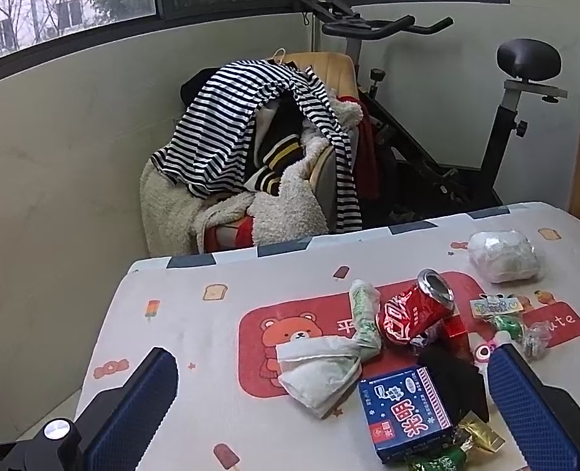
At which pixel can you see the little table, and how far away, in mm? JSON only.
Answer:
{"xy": [182, 323], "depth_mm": 602}

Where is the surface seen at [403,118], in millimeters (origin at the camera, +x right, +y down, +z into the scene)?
(475, -503, 1526)

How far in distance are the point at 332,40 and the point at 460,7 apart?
1.953 ft

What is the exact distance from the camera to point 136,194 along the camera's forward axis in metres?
1.188

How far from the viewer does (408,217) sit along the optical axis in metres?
1.354

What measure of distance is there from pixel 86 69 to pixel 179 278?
0.733m

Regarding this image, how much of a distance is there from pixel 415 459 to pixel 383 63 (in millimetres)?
1520

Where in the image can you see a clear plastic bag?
(503,256)

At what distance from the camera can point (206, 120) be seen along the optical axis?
1032 millimetres

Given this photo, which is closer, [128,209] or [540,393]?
[540,393]

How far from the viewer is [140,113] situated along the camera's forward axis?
112.4cm

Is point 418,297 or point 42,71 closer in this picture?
point 418,297

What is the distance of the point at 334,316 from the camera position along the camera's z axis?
568mm

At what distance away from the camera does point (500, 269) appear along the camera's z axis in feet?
1.749

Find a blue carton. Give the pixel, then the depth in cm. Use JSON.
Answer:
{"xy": [407, 414], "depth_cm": 34.7}

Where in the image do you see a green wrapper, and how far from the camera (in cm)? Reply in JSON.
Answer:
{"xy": [435, 470], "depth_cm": 30.4}

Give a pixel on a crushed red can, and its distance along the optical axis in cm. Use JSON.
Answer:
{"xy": [415, 313], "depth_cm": 47.3}

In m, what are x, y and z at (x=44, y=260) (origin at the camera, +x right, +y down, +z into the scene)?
(-0.747, 0.073, 0.986)

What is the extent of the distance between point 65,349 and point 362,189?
3.729 ft

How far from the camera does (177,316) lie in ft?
2.024

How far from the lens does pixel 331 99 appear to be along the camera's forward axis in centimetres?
103.9

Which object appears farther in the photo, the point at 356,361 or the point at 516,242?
the point at 516,242

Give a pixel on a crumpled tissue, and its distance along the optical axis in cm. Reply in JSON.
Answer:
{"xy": [319, 372], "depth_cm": 43.6}
